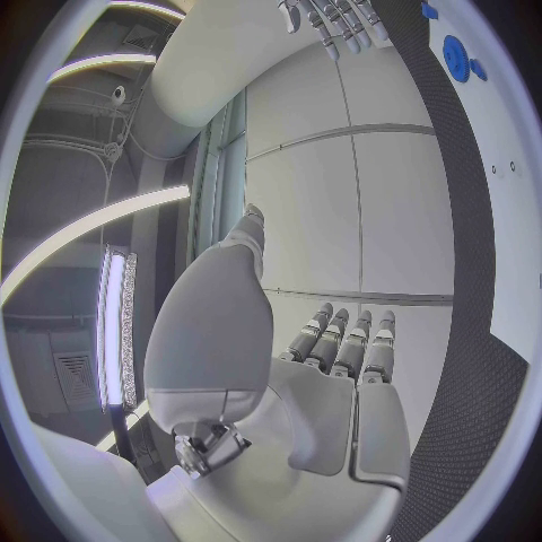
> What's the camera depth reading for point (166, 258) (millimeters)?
1641 mm
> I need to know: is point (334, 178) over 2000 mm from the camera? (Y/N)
N
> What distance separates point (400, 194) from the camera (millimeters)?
628 mm
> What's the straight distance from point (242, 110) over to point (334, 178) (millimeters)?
1593 mm
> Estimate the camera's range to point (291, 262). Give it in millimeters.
994 mm
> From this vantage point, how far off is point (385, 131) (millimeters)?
617 mm
